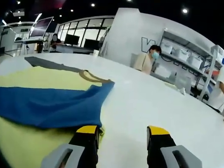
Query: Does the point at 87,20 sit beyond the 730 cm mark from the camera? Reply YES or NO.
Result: NO
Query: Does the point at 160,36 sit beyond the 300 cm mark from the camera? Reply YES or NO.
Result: NO
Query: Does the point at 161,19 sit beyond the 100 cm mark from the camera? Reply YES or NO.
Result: YES
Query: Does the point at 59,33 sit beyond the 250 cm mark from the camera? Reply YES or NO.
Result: YES
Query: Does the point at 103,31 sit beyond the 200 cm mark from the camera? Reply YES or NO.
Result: YES
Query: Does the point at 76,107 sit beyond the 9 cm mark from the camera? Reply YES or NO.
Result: YES
